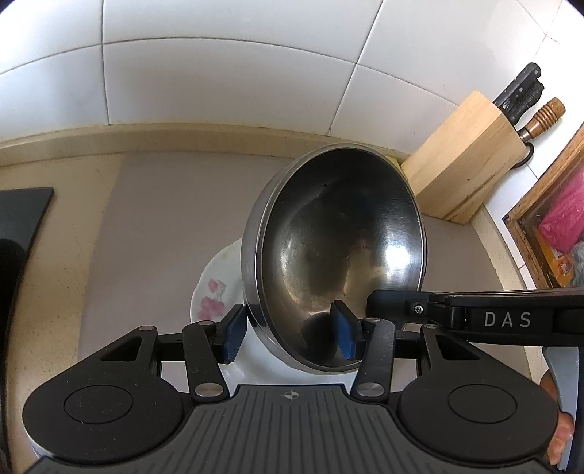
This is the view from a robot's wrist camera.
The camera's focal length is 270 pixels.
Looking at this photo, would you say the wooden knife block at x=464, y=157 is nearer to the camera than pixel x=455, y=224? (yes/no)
Yes.

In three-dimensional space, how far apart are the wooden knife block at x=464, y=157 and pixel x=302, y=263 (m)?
Around 0.301 m.

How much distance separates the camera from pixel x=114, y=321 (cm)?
Around 20.7 cm.

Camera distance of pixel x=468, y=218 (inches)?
Around 16.6 in.

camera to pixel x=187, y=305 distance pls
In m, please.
Around 0.239 m.

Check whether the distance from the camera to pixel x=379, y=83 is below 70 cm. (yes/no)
Yes.

